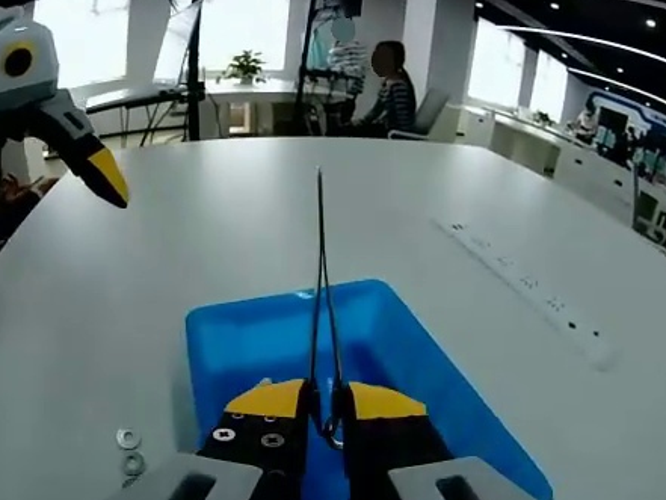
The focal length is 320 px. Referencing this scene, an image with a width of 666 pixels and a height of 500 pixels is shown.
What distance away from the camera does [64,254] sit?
254 millimetres

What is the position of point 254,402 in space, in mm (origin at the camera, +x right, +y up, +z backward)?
(-24, -47, -88)

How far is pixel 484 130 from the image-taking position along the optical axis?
272.1 cm

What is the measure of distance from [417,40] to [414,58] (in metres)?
0.274

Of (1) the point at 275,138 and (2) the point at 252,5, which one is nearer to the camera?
(1) the point at 275,138

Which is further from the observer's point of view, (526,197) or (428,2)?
(428,2)

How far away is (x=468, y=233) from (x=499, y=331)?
17.8cm

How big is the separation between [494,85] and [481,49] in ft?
2.208

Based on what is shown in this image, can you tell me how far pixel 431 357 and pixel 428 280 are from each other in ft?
0.481

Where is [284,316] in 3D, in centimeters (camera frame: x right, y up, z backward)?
(-2.8, -3.8, -18.0)

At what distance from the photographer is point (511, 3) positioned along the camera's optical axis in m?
3.157

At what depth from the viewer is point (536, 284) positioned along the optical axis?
30.5cm

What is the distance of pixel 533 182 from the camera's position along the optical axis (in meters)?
0.709

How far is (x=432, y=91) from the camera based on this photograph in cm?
207.7

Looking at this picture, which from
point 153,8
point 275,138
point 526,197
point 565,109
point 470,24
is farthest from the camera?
point 565,109

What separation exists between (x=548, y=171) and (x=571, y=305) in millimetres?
3263

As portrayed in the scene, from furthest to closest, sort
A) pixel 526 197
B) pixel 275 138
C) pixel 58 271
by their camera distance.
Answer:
pixel 275 138
pixel 526 197
pixel 58 271

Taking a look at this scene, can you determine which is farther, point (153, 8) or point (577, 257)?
point (153, 8)

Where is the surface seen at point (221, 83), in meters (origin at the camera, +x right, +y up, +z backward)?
(-1.040, 1.543, -2.558)

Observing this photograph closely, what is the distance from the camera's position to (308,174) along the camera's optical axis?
513 millimetres

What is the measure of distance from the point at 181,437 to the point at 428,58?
4.402m

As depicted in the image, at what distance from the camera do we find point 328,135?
2.217 metres

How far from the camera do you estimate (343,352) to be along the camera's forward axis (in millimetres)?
207
